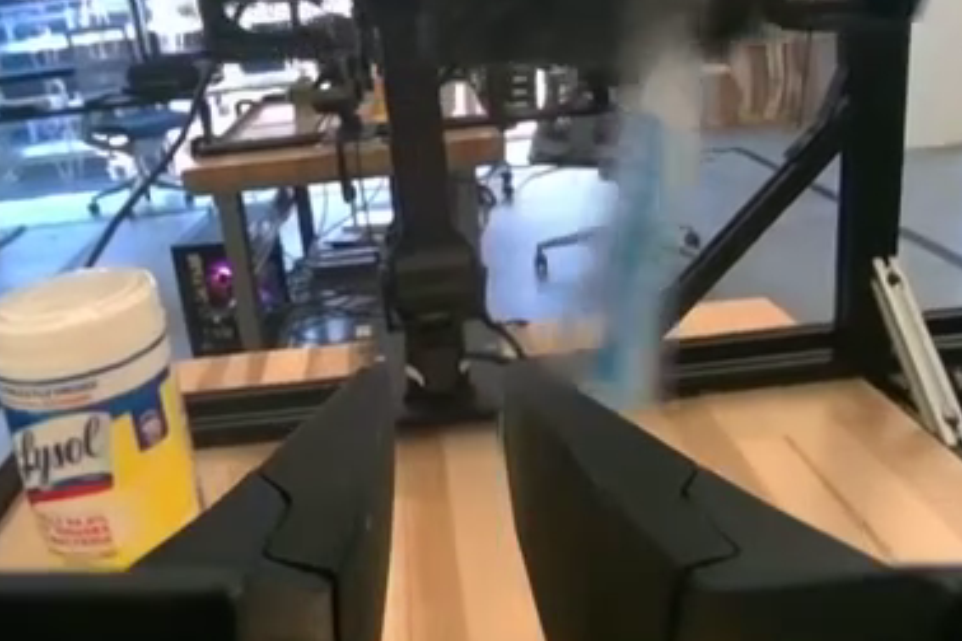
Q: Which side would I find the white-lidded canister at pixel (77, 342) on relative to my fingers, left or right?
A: left
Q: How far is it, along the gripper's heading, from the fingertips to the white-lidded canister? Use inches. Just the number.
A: 12.6
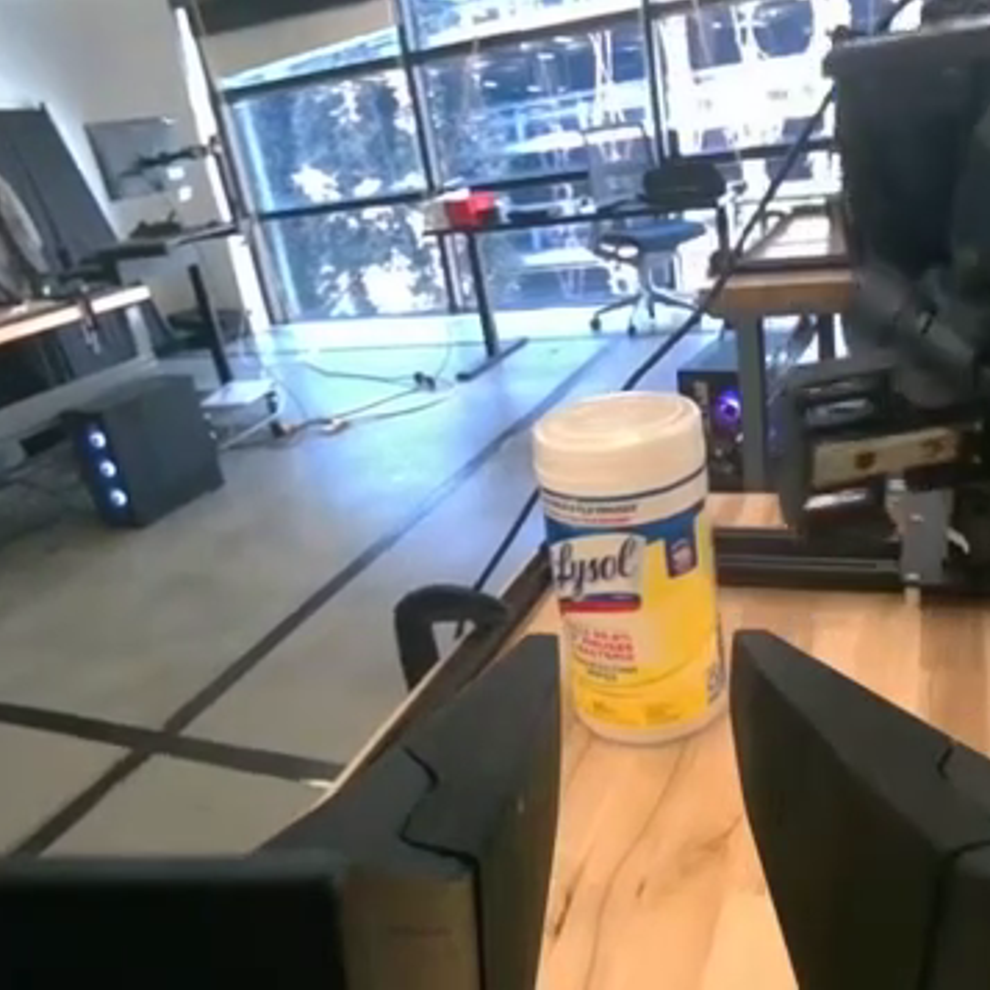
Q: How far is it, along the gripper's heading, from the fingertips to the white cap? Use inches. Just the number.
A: 15.7
